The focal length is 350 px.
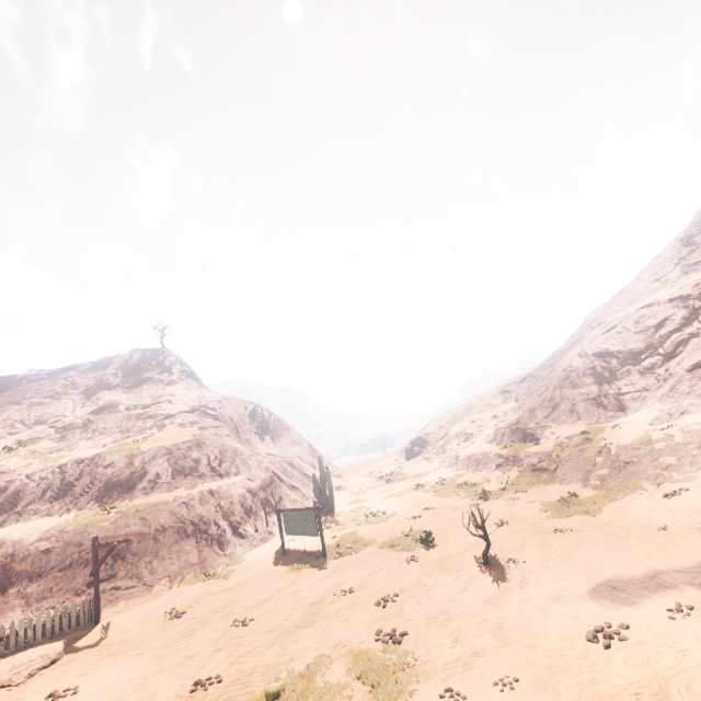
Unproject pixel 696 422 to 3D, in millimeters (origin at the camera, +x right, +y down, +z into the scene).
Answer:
(15166, 3149, 15383)

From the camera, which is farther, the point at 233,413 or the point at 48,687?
the point at 233,413

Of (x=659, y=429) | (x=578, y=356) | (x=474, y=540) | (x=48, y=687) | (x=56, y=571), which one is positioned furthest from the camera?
(x=578, y=356)

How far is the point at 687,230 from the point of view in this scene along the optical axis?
34.3 m

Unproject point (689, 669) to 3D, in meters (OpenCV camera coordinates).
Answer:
(5.69, 5.36, 5.89)

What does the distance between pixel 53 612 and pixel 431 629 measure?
543 inches

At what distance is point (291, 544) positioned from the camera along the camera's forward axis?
18.8 meters

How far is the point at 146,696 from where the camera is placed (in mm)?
8414

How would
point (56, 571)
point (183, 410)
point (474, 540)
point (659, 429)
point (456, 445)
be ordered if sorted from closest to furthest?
point (474, 540) < point (56, 571) < point (659, 429) < point (183, 410) < point (456, 445)

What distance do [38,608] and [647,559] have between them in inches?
845

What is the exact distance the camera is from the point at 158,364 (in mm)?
43500

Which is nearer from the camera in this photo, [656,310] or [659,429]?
[659,429]

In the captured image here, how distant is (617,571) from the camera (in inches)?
370

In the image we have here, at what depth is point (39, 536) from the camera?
16281mm

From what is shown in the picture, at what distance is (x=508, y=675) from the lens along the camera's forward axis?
6.78 metres

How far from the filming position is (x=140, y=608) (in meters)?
13.7

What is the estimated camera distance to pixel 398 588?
37.3 ft

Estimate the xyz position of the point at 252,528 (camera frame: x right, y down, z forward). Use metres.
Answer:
(-5.76, 10.45, 20.58)

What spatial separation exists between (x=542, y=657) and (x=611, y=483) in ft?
39.9

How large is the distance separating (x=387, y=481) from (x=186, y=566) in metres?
21.6

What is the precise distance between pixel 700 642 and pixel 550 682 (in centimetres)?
280

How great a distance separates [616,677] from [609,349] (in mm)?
26190
